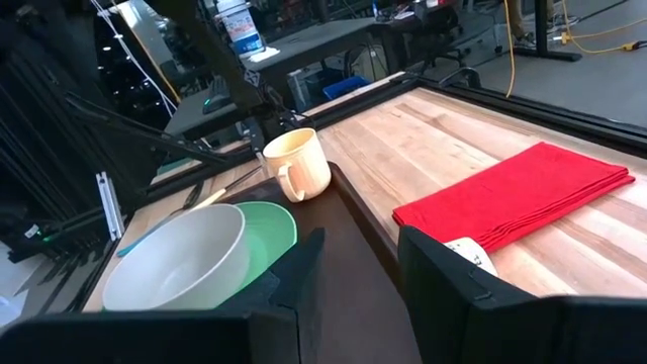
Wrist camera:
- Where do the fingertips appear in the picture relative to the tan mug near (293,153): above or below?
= below
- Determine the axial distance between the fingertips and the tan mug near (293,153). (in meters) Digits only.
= 0.354
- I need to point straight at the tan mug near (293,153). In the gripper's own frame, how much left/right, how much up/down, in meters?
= left: 0.063, then down: 0.068
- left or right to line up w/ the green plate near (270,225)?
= left
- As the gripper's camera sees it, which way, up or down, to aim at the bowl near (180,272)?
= down
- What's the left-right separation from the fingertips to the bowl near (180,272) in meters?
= left: 0.213
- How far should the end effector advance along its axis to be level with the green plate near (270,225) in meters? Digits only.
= 0.310
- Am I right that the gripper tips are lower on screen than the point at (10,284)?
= no
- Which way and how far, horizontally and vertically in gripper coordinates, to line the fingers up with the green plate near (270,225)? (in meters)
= left: 0.094, then down: 0.160
